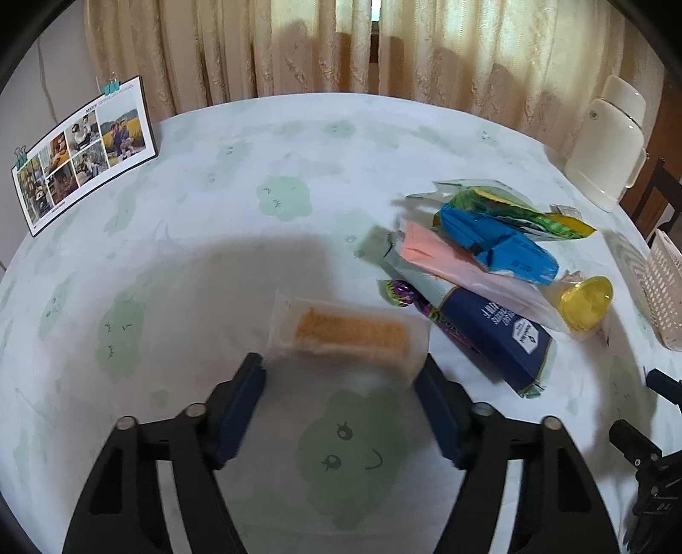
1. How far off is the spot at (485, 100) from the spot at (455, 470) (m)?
About 0.965 m apart.
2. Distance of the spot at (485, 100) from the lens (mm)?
I'd say 594 mm.
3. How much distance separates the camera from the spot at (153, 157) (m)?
The spot at (153, 157) sits about 0.276 m away.
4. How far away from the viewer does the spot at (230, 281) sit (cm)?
Close to 15.1 cm.
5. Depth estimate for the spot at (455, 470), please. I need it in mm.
It's roughly 91 mm from the lens.
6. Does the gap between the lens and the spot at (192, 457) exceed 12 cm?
No
